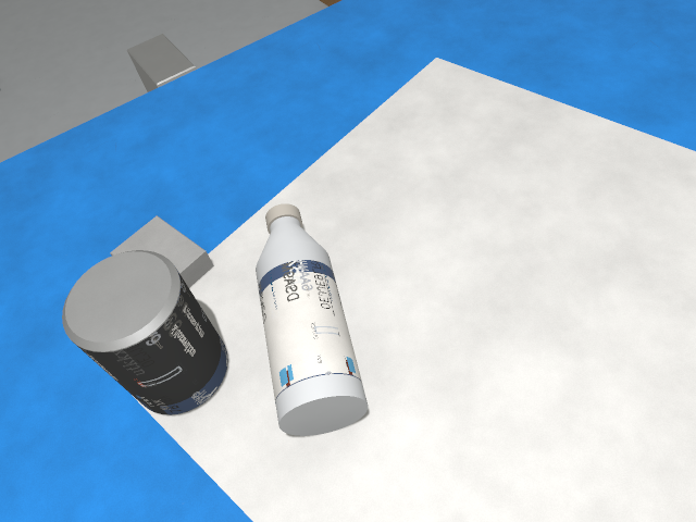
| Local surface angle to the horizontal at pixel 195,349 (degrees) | 90 |
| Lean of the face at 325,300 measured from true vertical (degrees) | 49 |
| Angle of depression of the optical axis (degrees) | 53 |
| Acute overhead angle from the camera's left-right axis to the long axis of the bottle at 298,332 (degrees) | 77 |
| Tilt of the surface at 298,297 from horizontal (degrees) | 3 |
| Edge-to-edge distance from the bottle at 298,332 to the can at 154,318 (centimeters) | 3.5 |
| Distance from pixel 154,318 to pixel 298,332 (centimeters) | 9.2 |
